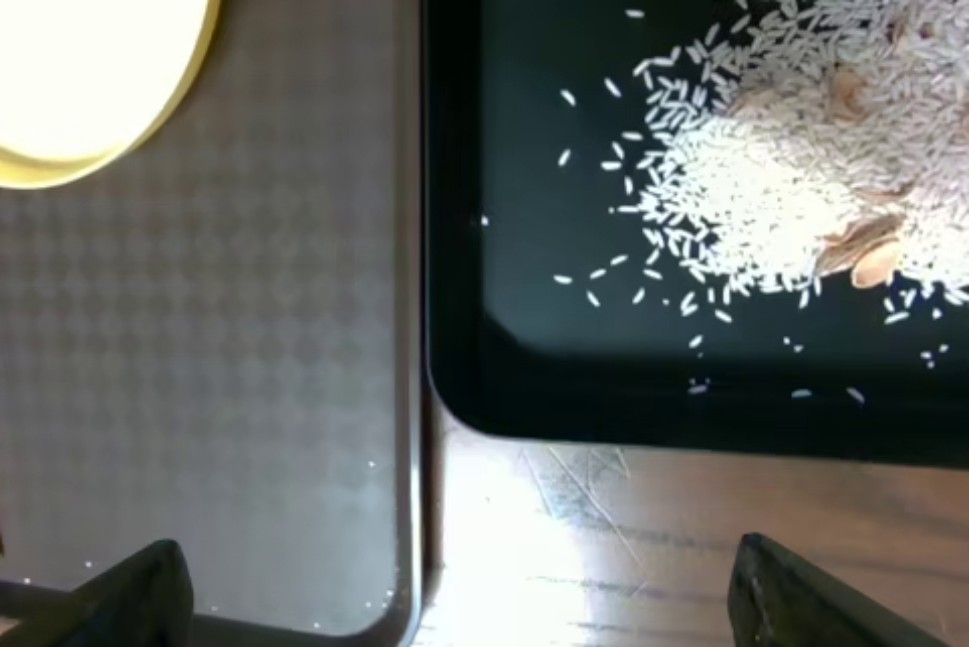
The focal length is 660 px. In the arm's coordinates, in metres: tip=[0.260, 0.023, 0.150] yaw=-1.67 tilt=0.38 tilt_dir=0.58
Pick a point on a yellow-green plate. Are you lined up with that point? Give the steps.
Yellow-green plate: pixel (31, 83)
Where the gripper would land: (550, 392)
Error right in the image ~ -0.227 m
Error up in the image ~ 0.126 m
Image right, in the arm's axes = (cos(yaw), sin(yaw)) = (cos(-1.67), sin(-1.67)) = (-0.099, -0.995)
Image up, in the arm's axes = (-sin(yaw), cos(yaw)) = (0.995, -0.099)
Move = error right * image right + error up * image up = -0.227 * (-0.099, -0.995) + 0.126 * (0.995, -0.099) = (0.148, 0.213) m
Goal = tip + move = (0.260, 0.023) + (0.148, 0.213) = (0.408, 0.236) m
Length of the move = sqrt(0.148**2 + 0.213**2) = 0.259 m
Lined up (within 0.02 m)? 0.259 >= 0.02, so no
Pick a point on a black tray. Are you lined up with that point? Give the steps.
Black tray: pixel (559, 369)
Where the gripper would land: (550, 392)
Error right in the image ~ 0.003 m
Error up in the image ~ 0.008 m
Image right, in the arm's axes = (cos(yaw), sin(yaw)) = (cos(-1.67), sin(-1.67)) = (-0.099, -0.995)
Image up, in the arm's axes = (-sin(yaw), cos(yaw)) = (0.995, -0.099)
Move = error right * image right + error up * image up = 0.003 * (-0.099, -0.995) + 0.008 * (0.995, -0.099) = (0.008, -0.004) m
Goal = tip + move = (0.260, 0.023) + (0.008, -0.004) = (0.268, 0.019) m
Length of the move = sqrt(0.008**2 + (-0.004)**2) = 0.009 m
Lined up (within 0.02 m)? 0.009 < 0.02, so yes
